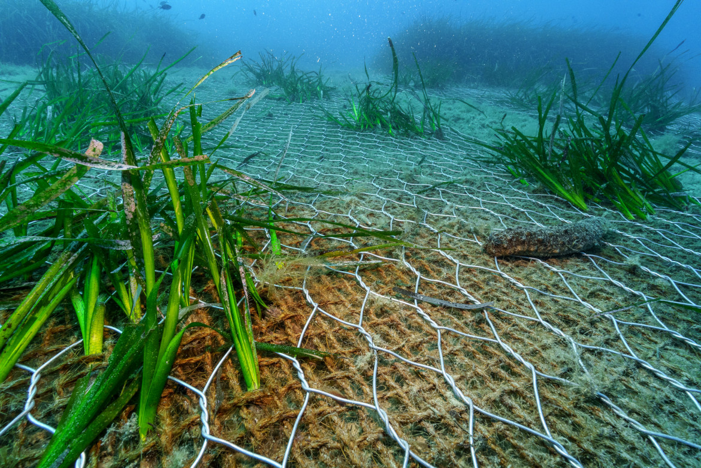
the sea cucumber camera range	22.4 in
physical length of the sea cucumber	7.9 in
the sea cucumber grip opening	1.8 in
